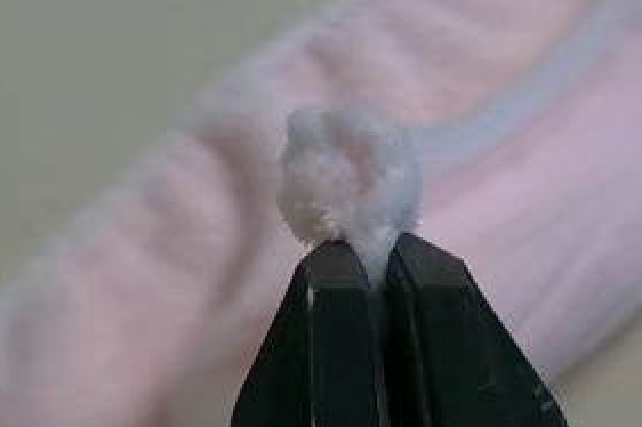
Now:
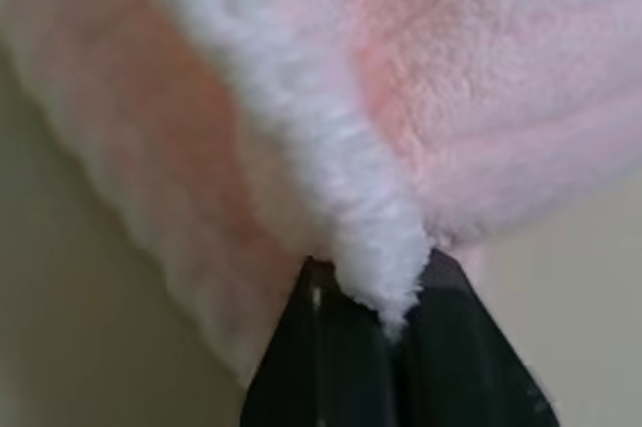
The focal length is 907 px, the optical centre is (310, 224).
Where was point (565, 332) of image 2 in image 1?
out of view
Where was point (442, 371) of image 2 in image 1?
on the gripper
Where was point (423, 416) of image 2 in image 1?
on the gripper
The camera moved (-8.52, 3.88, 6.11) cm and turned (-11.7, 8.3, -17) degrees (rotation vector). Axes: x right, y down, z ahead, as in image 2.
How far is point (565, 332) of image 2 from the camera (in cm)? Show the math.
In image 1: out of view, so can't triangulate
Estimated depth ≈ 14.1 cm
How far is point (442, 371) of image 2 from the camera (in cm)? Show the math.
In image 1: it moves with the camera, so can't triangulate
Estimated depth ≈ 9.8 cm
